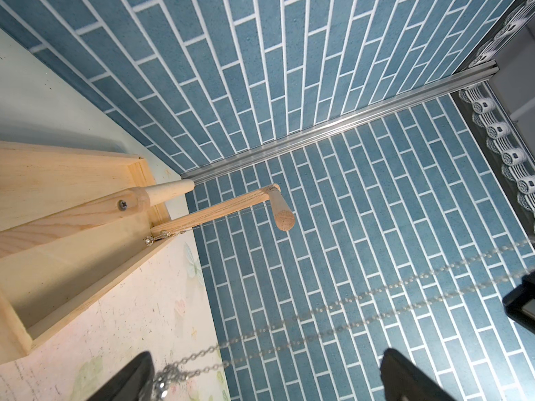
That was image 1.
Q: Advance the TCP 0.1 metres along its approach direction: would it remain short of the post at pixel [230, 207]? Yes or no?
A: yes
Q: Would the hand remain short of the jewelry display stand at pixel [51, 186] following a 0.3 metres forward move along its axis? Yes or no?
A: no
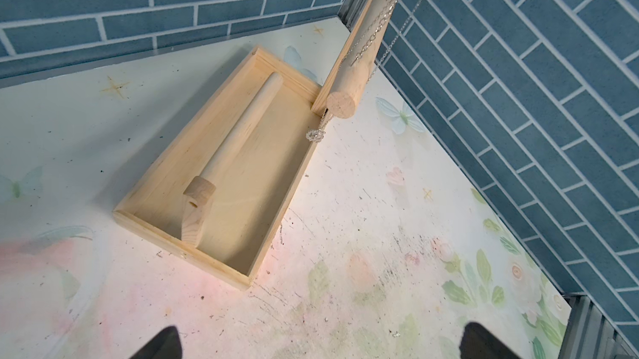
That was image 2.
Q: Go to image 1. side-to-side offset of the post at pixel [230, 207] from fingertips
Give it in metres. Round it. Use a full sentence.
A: The horizontal offset in the image from the tool tip to the post at pixel [230, 207] is 0.06 metres left.
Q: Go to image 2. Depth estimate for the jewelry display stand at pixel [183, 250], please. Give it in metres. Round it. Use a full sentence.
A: In camera coordinates, the jewelry display stand at pixel [183, 250] has a depth of 0.28 metres.
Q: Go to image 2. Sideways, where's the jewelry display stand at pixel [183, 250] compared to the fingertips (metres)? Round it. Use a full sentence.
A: In the left-right direction, the jewelry display stand at pixel [183, 250] is displaced from the claw by 0.14 metres left.
